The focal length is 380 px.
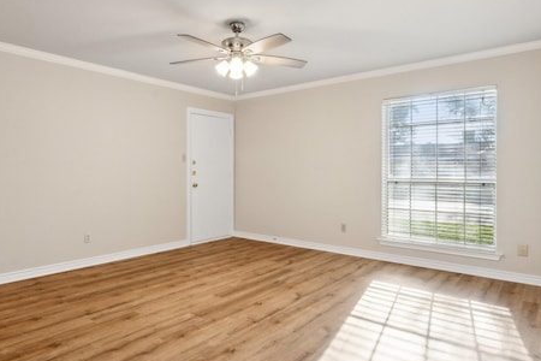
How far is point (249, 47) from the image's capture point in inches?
124

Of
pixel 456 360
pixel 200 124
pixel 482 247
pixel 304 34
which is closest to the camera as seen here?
pixel 456 360

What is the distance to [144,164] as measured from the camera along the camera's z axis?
518 centimetres

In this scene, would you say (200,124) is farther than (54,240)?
Yes

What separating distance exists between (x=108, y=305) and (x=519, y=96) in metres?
4.66

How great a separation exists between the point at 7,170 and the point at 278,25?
3197mm

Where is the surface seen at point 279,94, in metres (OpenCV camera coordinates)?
(0.13, -1.41, 6.07)

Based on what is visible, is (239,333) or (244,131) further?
(244,131)

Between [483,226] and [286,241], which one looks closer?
[483,226]

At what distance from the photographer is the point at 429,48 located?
4251 mm

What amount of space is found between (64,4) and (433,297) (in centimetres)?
420

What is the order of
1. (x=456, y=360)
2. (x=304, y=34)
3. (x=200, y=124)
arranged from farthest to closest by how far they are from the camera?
(x=200, y=124) → (x=304, y=34) → (x=456, y=360)

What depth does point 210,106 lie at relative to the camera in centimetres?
619

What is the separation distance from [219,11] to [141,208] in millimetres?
3132

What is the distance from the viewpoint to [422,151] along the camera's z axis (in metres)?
4.91

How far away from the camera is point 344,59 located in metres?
4.56

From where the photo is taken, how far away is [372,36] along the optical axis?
3787 mm

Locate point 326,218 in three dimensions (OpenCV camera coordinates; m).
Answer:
(0.79, 0.54, 5.66)

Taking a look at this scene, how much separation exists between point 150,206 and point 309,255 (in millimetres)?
2339

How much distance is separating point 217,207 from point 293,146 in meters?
1.67

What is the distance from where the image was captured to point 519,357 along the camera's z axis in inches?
108

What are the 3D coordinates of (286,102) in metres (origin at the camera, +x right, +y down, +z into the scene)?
(0.24, -1.25, 6.01)

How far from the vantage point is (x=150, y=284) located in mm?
3913
